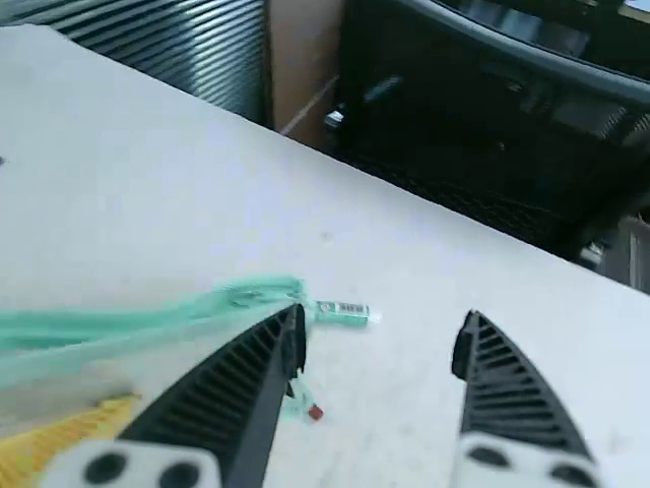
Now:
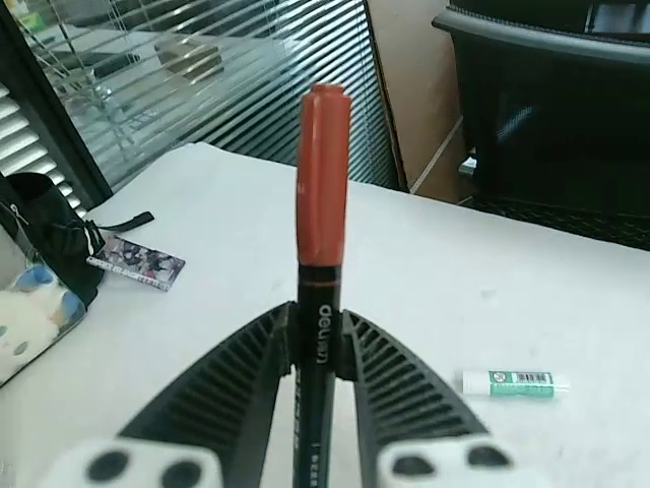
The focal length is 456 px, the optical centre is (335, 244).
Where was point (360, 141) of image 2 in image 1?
[233, 72]
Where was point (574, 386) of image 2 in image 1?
[384, 319]
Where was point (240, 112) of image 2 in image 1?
[98, 4]
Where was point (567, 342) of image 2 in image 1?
[386, 283]
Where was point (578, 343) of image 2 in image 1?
[394, 284]
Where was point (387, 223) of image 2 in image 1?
[247, 155]
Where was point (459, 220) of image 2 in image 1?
[316, 165]
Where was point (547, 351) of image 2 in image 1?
[369, 289]
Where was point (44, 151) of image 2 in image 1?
out of view
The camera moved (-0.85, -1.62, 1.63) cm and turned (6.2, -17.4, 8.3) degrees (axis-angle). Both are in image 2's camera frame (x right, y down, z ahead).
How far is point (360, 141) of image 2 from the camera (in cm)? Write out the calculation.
In image 1: (233, 72)
Lens distortion: small
Without the rotation = (233, 72) rotated by (-6.2, 17.4, -8.3) degrees = (355, 136)
Shift in x = 355 - 360 = -5 px, too small to triangulate
Estimated depth ≈ 128.3 cm
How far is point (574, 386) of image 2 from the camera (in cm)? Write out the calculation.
In image 1: (384, 319)
Lens distortion: small
Without the rotation = (384, 319) rotated by (-6.2, 17.4, -8.3) degrees = (552, 361)
Shift in y = 361 - 386 = -25 px
Pixels from centre = 361 - 244 = 117 px
Depth = (focal length * move down - pixels from centre * move ahead) / shift = (456 * (-1.62) - 117 * 1.63) / (-25) = (-738.72 - 190.71) / (-25) = -929.43 / (-25) = 37.2 cm
